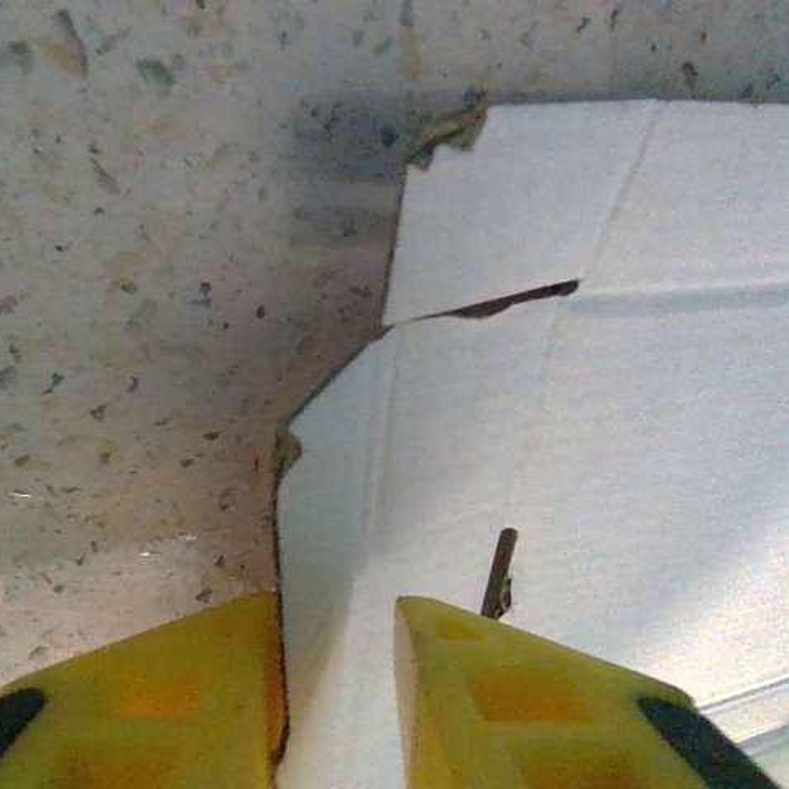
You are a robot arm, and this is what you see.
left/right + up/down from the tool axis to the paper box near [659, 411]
Getting the TCP in line with the paper box near [659, 411] takes 2.5 inches right and 0.5 inches up.
